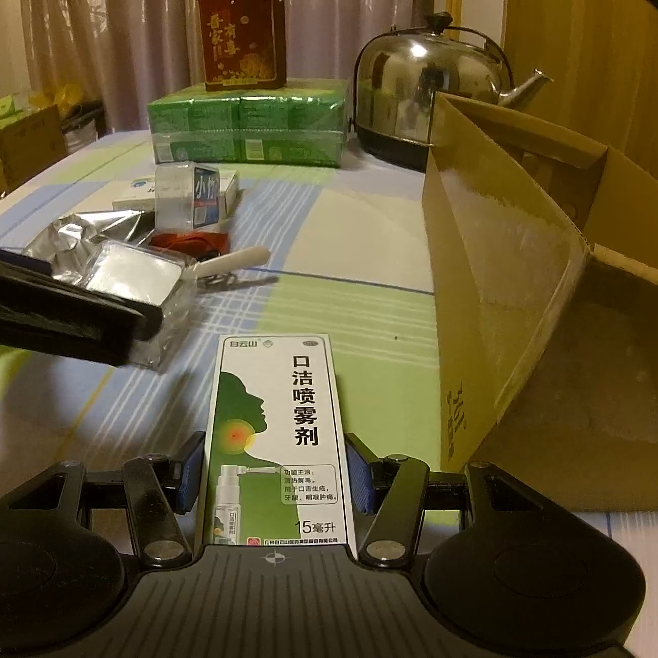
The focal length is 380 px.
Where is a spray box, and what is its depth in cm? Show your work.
Position in the image: (276, 469)
Edges: (206, 434), (344, 445)
Apparent span = sqrt((344 - 206)^2 + (445 - 434)^2) = 138 px
Actual span ≈ 4.7 cm
Depth = focal length * actual span / apparent span = 380 * 4.7 / 138 = 12.9 cm
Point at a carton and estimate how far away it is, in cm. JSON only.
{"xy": [554, 241], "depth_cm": 7.6}
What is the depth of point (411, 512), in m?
0.069
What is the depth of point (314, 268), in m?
0.280
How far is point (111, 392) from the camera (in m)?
0.201
